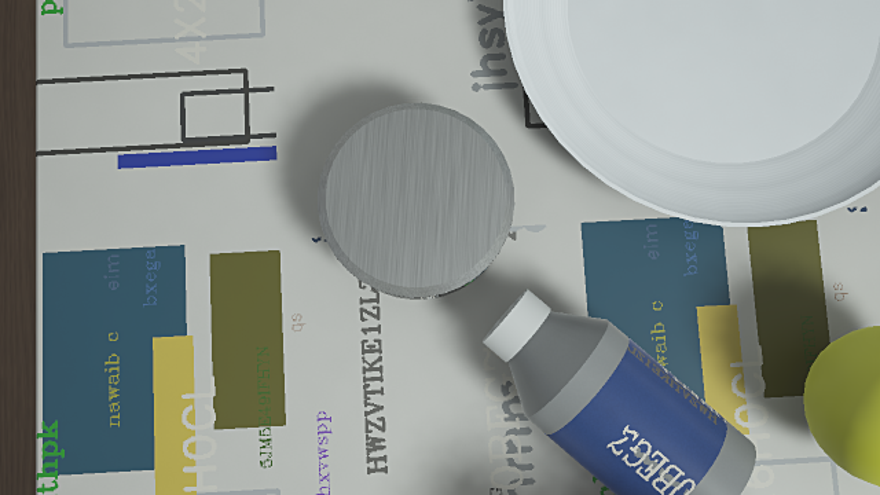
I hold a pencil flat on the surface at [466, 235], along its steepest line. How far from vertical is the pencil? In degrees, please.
90
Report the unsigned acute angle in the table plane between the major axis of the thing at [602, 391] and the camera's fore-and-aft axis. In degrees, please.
50
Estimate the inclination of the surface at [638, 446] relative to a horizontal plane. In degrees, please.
14
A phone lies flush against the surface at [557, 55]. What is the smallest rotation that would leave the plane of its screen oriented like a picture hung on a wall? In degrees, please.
69
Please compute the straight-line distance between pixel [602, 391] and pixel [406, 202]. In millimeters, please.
111
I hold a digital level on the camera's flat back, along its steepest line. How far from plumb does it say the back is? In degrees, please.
84
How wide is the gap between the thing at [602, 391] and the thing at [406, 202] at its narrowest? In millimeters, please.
19
